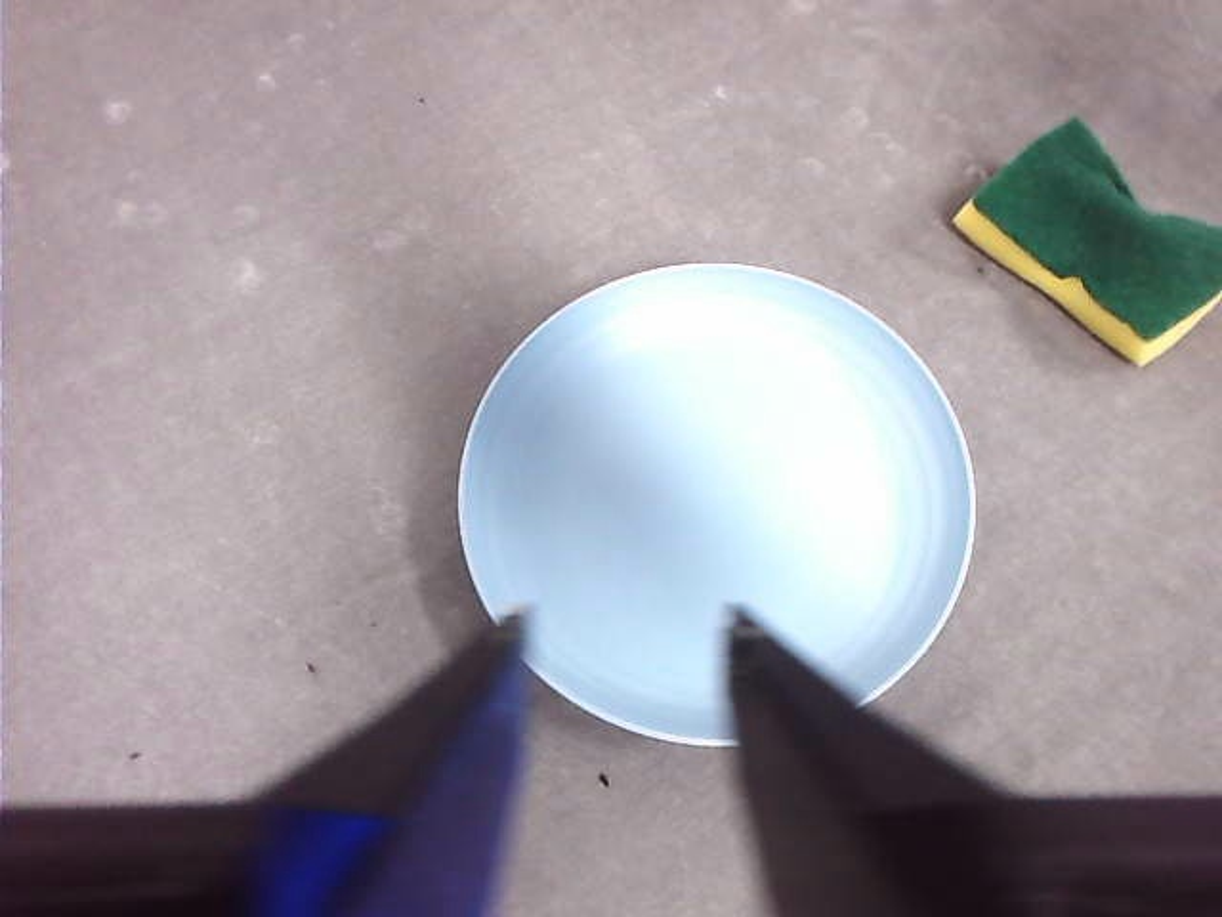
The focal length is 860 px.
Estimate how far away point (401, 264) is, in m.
0.420
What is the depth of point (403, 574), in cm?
35.9
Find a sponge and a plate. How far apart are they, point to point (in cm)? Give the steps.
Sponge: pixel (1135, 272), depth ≈ 35.7 cm
Plate: pixel (711, 438), depth ≈ 36.9 cm
Gap across the image ≈ 18.5 cm
Depth gap = 36.9 − 35.7 = 1.2 cm
Straight-line distance = √(gap across the image² + depth gap²) = √(18.5² + 1.2²) = 18.5 cm
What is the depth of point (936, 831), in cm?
6.2
